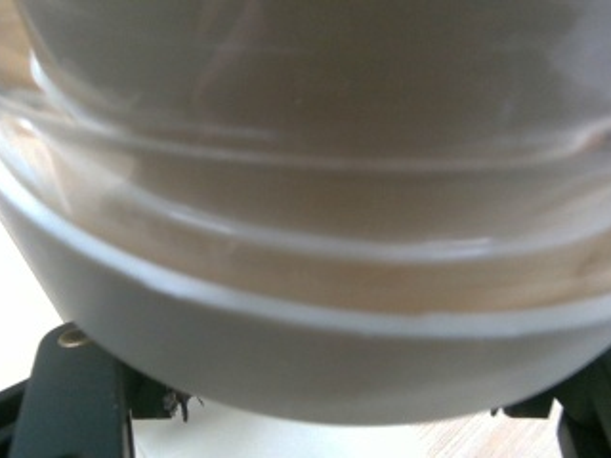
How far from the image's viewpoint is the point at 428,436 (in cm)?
20.2

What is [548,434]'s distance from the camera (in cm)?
20.7

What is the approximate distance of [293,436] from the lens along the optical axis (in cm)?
19.4

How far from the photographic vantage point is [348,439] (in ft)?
0.642
